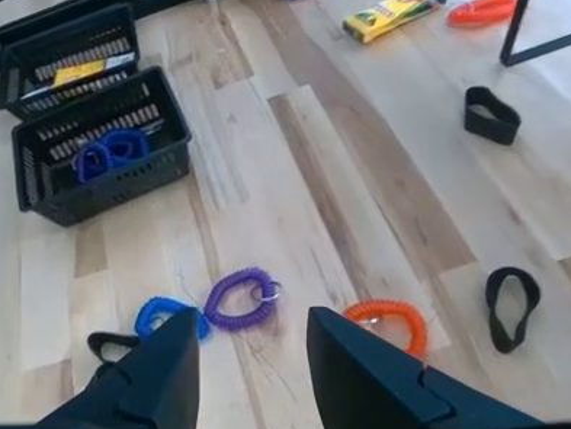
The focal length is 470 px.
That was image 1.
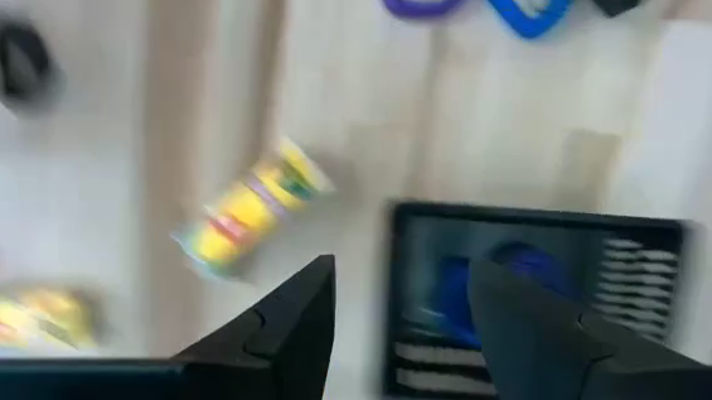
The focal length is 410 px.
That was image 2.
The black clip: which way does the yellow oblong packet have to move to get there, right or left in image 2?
right

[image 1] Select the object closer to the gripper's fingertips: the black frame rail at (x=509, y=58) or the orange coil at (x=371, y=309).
orange coil

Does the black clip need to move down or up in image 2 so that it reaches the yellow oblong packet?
down

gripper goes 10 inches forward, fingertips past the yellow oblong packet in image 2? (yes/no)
Yes.

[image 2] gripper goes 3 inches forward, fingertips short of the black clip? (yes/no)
Yes.

